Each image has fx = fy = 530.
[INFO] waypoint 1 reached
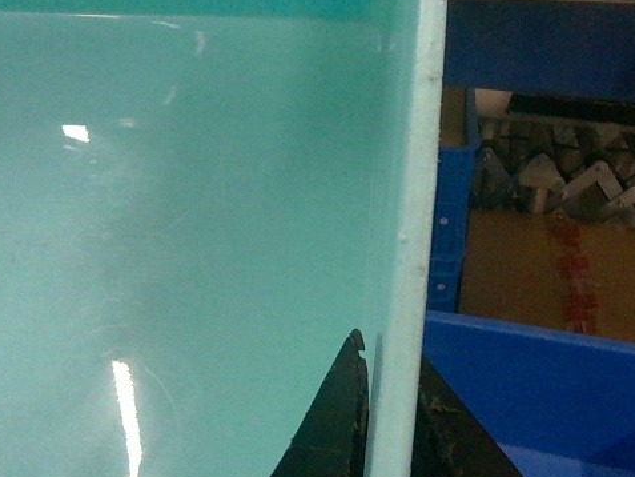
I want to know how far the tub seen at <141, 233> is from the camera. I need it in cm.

17.0 cm.

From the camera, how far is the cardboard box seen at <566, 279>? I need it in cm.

94.9 cm.

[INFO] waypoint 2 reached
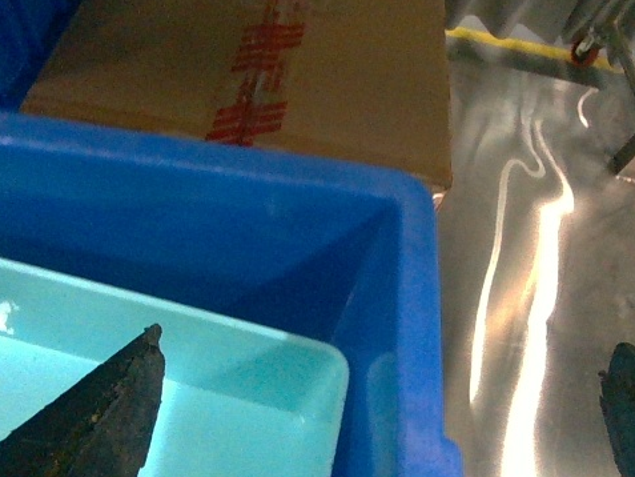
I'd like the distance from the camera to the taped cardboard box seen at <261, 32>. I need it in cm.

54.7 cm.

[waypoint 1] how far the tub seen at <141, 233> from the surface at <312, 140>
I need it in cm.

6.1 cm.

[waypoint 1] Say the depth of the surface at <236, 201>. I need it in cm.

16.8 cm.

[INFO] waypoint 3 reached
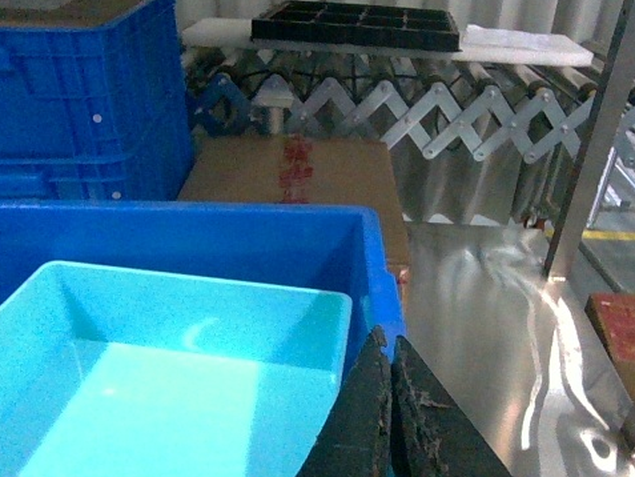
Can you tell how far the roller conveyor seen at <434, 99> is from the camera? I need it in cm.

111.2 cm.

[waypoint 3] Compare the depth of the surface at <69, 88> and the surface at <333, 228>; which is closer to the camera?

The surface at <333, 228>.

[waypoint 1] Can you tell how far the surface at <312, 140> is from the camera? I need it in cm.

16.6 cm.

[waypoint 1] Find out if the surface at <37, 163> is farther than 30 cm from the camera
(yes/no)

No.

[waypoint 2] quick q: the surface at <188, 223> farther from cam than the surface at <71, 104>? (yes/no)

No.

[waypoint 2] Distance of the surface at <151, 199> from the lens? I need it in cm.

24.7 cm.

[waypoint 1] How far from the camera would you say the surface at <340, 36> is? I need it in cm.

17.5 cm.

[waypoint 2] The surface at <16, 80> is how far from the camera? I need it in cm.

46.0 cm.

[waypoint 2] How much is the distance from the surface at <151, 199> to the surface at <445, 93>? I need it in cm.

38.5 cm.

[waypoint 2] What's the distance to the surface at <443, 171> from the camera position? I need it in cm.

49.3 cm.

